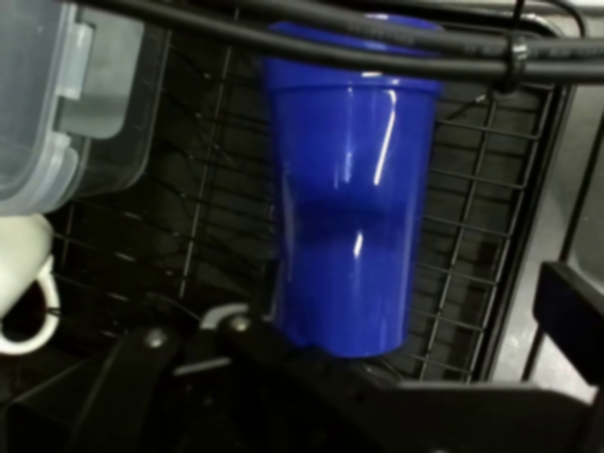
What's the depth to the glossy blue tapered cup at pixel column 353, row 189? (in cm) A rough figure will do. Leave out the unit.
21
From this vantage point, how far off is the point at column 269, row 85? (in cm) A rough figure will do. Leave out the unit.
22
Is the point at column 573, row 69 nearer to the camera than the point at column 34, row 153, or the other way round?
point at column 573, row 69
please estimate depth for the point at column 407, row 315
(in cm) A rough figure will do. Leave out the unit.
23
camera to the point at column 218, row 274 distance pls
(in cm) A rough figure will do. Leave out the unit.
33
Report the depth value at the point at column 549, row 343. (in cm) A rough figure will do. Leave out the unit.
29
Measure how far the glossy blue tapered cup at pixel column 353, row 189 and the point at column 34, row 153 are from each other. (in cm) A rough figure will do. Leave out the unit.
14
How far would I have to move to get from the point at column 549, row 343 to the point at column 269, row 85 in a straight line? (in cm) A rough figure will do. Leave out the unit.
23
